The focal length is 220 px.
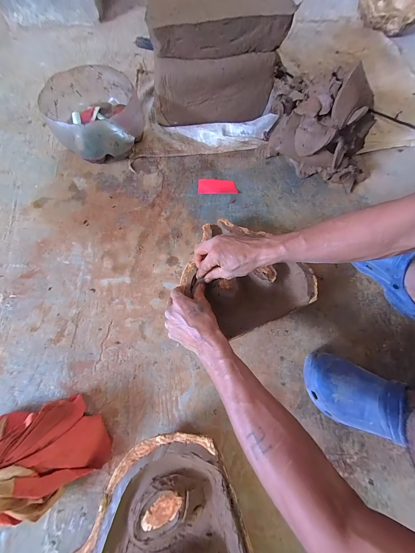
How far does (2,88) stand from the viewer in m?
0.751

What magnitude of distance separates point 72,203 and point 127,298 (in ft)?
1.048

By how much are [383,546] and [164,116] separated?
88.1cm

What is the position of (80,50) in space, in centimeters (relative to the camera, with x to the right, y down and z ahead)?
(-48.7, -86.5, 82.7)

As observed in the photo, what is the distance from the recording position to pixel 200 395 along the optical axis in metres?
0.445

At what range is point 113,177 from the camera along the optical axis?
624mm

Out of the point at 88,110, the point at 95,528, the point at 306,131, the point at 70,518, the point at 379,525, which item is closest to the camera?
the point at 379,525

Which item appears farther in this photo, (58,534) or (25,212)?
(25,212)

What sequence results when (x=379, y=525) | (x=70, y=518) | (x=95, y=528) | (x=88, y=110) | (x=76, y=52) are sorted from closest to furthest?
(x=379, y=525) → (x=95, y=528) → (x=70, y=518) → (x=88, y=110) → (x=76, y=52)

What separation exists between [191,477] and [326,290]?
46.4 cm

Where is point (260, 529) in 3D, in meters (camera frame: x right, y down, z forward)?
(0.092, 0.440, 0.376)

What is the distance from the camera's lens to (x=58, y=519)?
0.378 m

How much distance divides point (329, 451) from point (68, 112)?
1085 millimetres

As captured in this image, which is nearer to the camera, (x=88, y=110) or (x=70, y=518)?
(x=70, y=518)

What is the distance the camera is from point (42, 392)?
441 mm

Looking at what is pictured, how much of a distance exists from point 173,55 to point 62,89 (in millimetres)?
326

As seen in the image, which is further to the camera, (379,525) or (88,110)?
(88,110)

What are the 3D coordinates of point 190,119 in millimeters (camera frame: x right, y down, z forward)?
(-53, -482, 666)

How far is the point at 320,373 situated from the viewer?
16.66 inches

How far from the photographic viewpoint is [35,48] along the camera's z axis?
2.690ft

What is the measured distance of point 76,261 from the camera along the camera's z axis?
21.06 inches

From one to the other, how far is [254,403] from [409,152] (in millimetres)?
849

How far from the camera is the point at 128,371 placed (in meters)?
0.462
